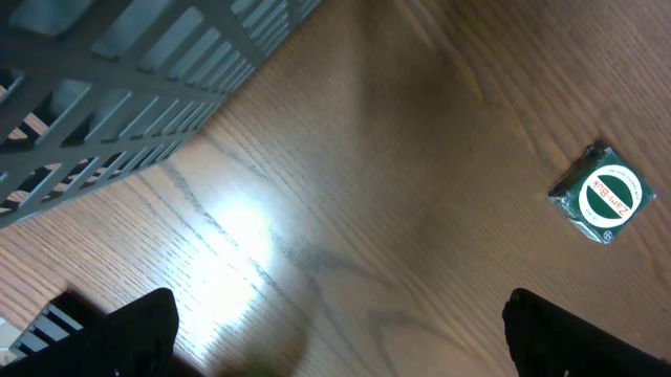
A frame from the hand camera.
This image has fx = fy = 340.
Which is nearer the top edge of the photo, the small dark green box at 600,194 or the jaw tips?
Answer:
The small dark green box at 600,194
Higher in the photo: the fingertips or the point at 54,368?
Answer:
The fingertips
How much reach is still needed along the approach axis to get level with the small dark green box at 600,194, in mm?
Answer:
196 mm
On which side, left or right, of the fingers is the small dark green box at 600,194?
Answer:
Right
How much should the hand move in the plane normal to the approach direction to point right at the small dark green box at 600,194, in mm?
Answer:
Right: 232 mm and down: 63 mm
